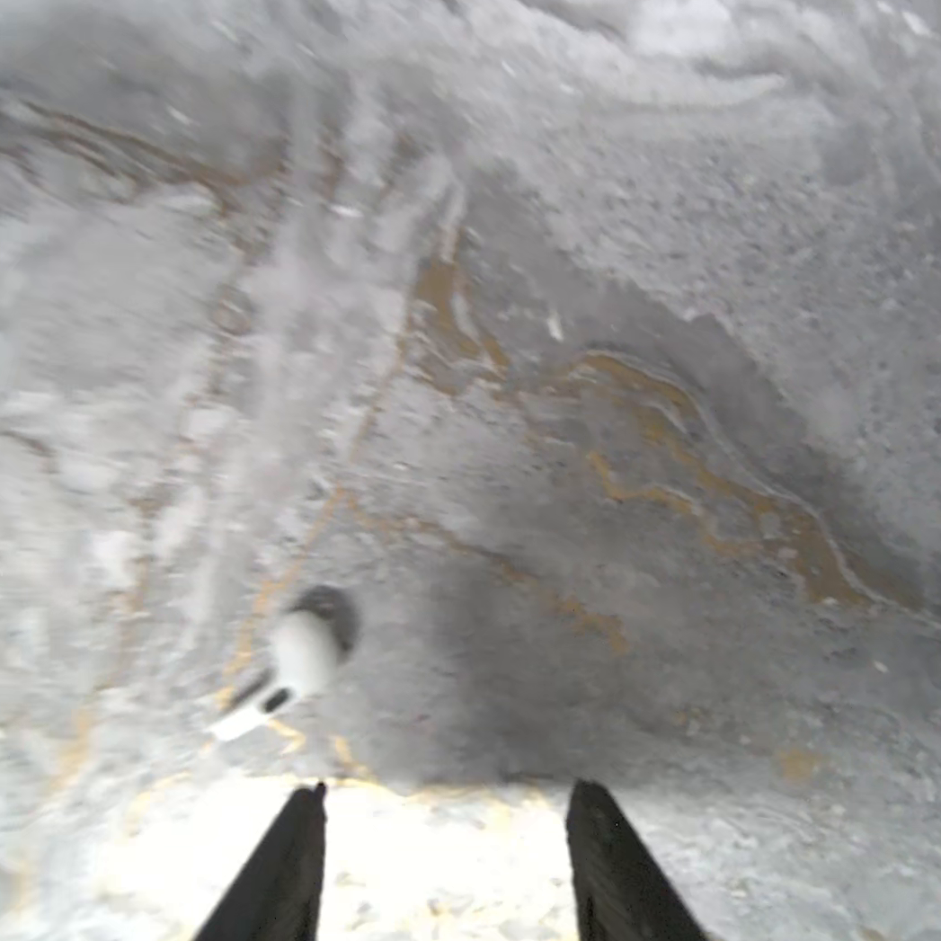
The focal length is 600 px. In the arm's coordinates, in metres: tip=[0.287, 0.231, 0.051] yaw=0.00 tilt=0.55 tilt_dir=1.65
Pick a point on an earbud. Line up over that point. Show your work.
Earbud: at (303, 656)
Going straight down, the gripper lands at: (452, 731)
Offset right in the picture: about -0.034 m
Offset up in the picture: about 0.016 m
Picture right, in the arm's axes = (cos(yaw), sin(yaw)) = (cos(0.00), sin(0.00)) = (1.000, 0.000)
Picture up, in the arm's axes = (-sin(yaw), cos(yaw)) = (0.000, 1.000)
Move = offset right * picture right + offset up * picture up = -0.034 * (1.000, 0.000) + 0.016 * (0.000, 1.000) = (-0.034, 0.016) m
Target = tip + move = (0.287, 0.231) + (-0.034, 0.016) = (0.253, 0.247) m
Distance to move = sqrt((-0.034)^2 + 0.016^2) = 0.038 m
Lined up already (within 0.02 m)? 0.038 >= 0.02, so no
